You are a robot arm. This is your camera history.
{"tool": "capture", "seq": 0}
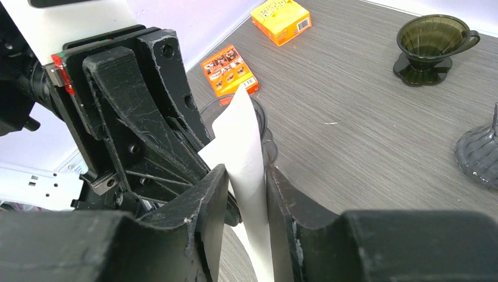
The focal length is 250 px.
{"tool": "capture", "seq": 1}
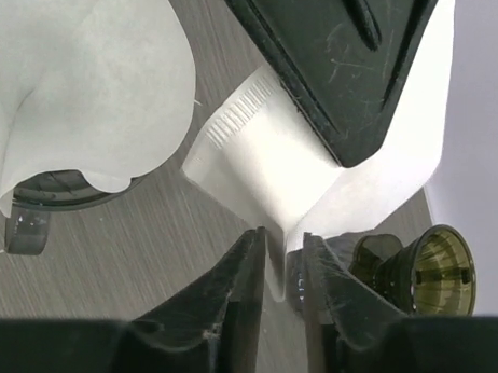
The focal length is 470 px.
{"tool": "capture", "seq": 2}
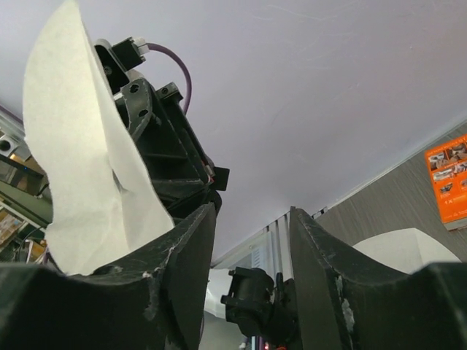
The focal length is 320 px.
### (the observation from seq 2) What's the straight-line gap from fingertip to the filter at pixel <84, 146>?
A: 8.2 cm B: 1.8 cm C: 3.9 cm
A

